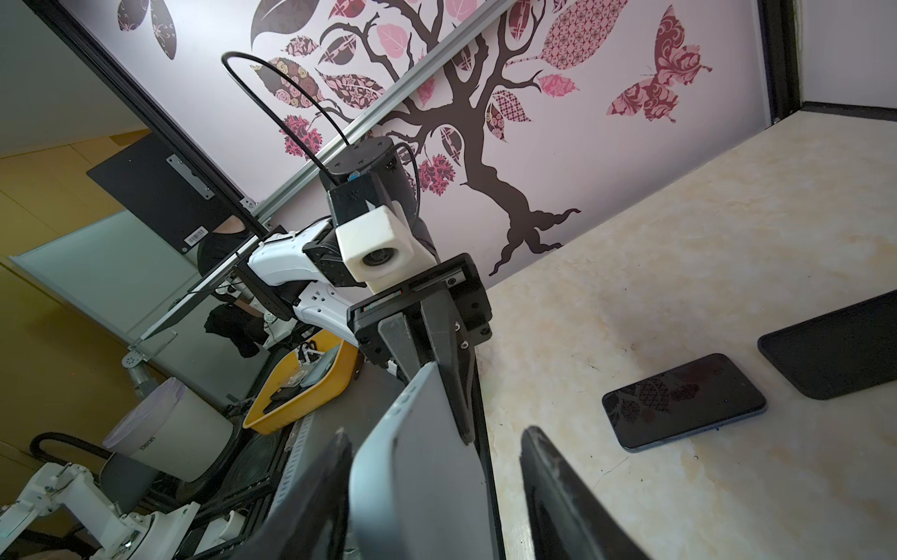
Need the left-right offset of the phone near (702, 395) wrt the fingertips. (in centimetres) 30.2 to the right
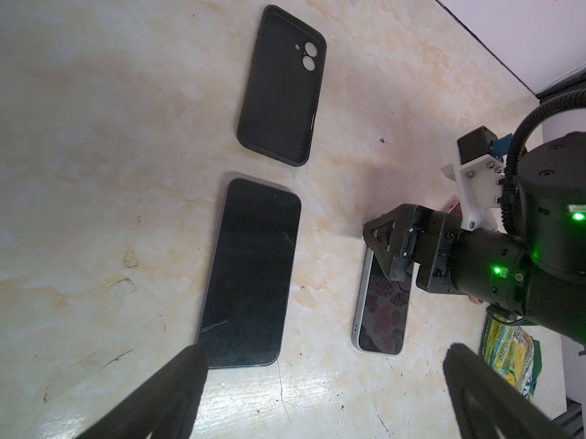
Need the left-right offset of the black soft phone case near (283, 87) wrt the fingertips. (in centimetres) 3.8 to the left
